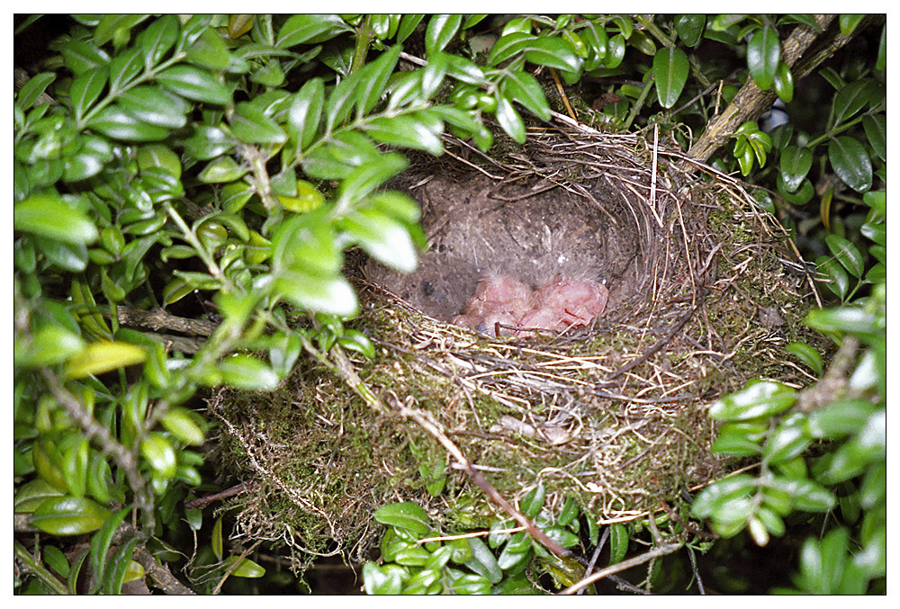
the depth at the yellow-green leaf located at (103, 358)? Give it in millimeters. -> It's about 186 mm away.
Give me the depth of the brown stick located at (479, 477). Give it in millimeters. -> Its depth is about 227 mm.
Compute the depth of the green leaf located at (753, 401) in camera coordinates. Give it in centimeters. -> Its depth is about 19.7 cm.
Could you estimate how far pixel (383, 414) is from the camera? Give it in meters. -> Looks like 0.236 m.
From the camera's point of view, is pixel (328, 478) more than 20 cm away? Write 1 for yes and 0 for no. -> 1
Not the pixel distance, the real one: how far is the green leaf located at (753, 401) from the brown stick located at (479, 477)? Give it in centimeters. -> Close to 7.7 cm.
